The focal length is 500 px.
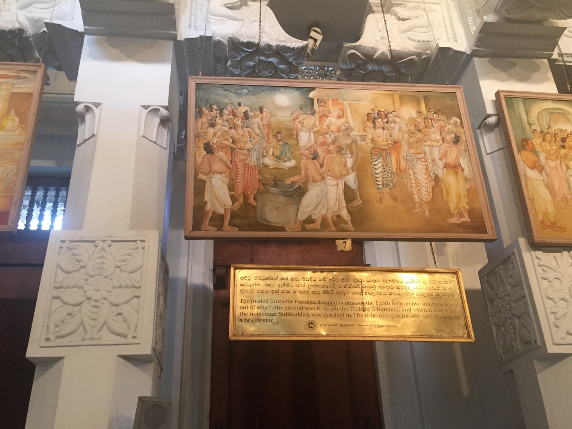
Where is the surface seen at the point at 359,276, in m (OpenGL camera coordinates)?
(0.61, -0.51, -4.18)

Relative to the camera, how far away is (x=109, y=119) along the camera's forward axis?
14.8 feet

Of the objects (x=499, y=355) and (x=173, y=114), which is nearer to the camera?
(x=499, y=355)

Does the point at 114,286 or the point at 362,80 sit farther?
the point at 362,80

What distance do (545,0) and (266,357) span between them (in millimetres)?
4625

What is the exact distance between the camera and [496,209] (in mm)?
4605

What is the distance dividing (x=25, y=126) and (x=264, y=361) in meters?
3.30

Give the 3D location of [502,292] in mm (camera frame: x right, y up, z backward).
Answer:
(1849, -667, -4295)

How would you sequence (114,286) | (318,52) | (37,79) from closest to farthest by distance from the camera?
(114,286)
(37,79)
(318,52)

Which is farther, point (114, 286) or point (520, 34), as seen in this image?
point (520, 34)

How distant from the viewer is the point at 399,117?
475cm

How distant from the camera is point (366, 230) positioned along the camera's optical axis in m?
4.13

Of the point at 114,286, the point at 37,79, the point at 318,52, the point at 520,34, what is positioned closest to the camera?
the point at 114,286

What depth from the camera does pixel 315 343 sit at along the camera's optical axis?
18.5ft

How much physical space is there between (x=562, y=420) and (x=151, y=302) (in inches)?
121

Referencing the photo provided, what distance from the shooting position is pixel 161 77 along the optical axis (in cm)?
483

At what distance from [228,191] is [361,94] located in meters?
1.66

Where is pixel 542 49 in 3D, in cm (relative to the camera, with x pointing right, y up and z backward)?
(274, 176, -541)

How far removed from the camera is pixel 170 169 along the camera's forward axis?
17.7ft

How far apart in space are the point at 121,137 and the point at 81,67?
968 mm

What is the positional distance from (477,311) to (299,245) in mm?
2183

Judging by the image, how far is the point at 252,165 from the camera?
14.3 ft

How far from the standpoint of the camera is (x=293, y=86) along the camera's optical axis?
476 centimetres
